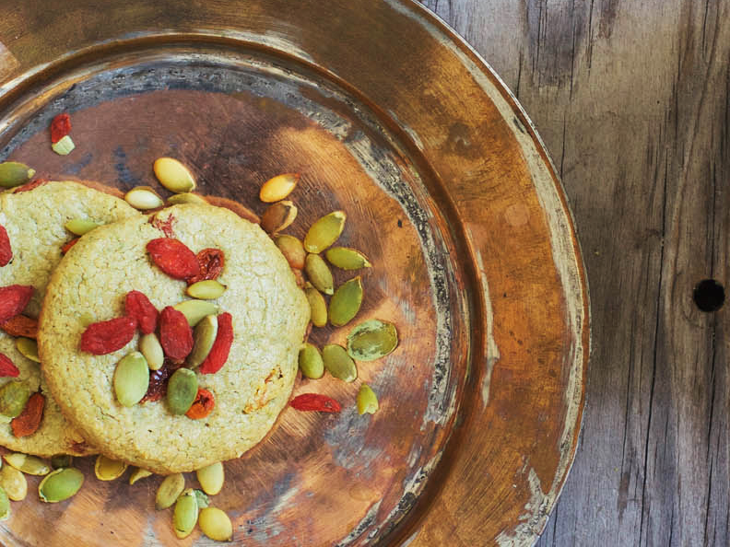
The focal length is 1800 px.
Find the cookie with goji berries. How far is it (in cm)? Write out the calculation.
Position in the image: (182, 331)
Endpoints: (87, 435), (265, 234)
Apparent size = sqrt((265 - 87)^2 + (435 - 234)^2) = 268 px
Actual size ≈ 6.0 cm
Depth = focal length * actual size / apparent size = 1800 * 6.0 / 268 = 40.3 cm
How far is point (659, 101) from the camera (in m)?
0.427
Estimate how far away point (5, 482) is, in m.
0.417
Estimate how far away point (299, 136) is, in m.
0.419
